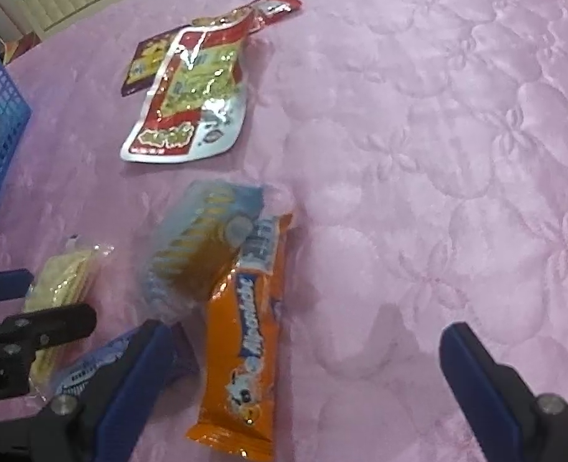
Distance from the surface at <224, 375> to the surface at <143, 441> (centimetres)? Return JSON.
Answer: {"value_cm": 6.3}
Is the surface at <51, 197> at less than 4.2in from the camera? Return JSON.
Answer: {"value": false}
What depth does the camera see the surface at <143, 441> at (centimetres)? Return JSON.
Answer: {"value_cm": 14.6}
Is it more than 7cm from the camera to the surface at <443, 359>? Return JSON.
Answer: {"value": true}
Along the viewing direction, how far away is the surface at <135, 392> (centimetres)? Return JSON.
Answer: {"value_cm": 8.1}
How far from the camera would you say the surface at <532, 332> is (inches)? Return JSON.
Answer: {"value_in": 5.0}
